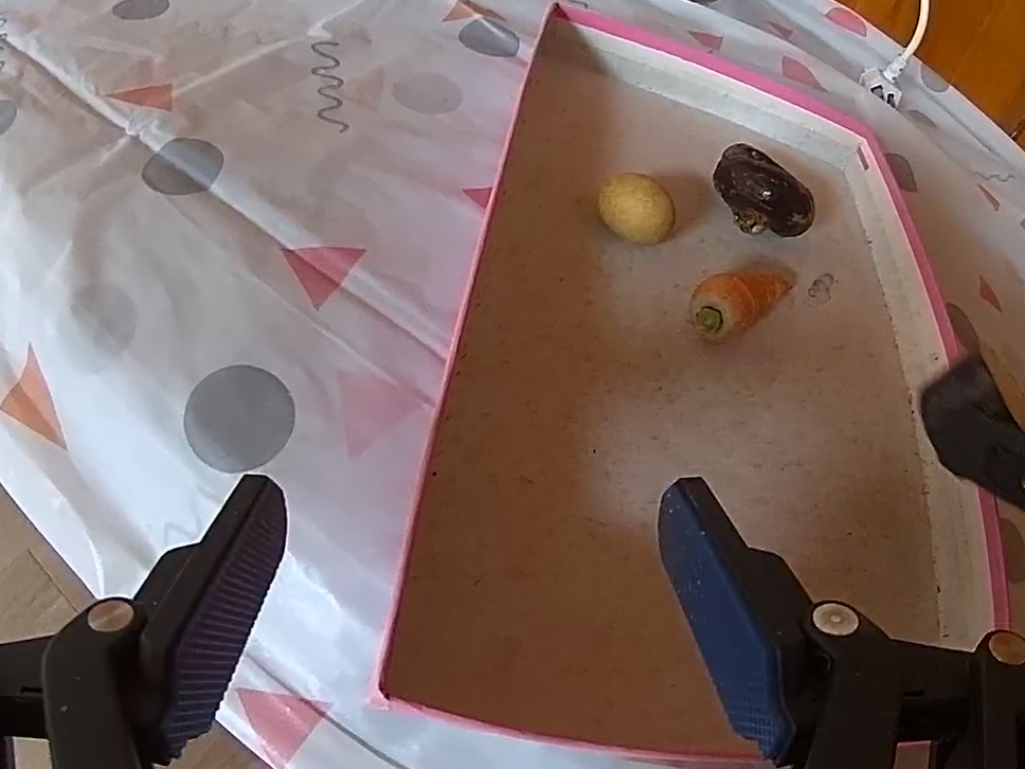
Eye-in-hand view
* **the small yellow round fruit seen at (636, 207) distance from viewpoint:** 0.216 m.
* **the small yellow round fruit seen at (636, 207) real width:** 0.026 m.
